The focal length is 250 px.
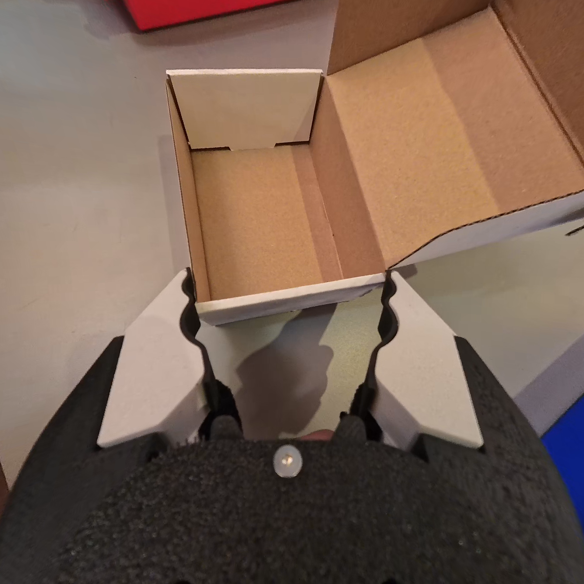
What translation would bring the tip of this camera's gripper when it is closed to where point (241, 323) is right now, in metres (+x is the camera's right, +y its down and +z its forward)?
(-0.035, 0.037, 0.021)

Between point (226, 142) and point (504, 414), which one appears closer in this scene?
point (504, 414)

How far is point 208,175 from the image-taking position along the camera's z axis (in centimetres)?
19.5

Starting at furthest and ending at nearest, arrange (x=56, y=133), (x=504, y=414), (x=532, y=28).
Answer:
(x=56, y=133) → (x=532, y=28) → (x=504, y=414)

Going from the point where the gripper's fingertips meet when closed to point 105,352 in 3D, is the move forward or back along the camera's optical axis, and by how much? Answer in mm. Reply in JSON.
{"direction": "back", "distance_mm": 73}

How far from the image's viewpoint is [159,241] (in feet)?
0.589

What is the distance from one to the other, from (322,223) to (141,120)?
17.2 cm

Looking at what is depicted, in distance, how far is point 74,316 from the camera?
15.9 cm

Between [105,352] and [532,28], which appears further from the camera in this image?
[532,28]

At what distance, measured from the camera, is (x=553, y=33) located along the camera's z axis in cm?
12.2

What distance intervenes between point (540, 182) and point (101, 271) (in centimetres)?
26.4

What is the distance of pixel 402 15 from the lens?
0.145 meters

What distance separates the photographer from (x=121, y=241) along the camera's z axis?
17.6cm

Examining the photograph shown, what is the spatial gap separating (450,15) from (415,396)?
0.727 feet

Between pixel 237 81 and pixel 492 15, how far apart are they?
15.6cm

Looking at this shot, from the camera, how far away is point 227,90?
16.5 cm

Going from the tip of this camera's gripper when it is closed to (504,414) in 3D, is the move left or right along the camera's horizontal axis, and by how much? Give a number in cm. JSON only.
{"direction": "right", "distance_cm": 5.4}

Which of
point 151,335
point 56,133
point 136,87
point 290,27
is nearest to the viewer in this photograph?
point 151,335

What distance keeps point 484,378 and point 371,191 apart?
11.5 cm

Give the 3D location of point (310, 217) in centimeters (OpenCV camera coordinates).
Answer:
(1.5, -6.0, 19.8)

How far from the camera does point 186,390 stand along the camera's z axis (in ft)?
0.221

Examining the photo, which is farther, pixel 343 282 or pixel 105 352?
pixel 343 282

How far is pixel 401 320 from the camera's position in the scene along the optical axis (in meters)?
0.092

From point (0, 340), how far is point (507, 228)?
28.5 centimetres

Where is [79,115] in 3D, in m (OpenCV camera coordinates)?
(-0.170, -0.141, 0.196)

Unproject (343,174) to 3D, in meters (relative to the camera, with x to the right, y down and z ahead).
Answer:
(0.035, -0.080, 0.167)

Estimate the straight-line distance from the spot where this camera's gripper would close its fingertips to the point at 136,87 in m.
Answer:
0.216
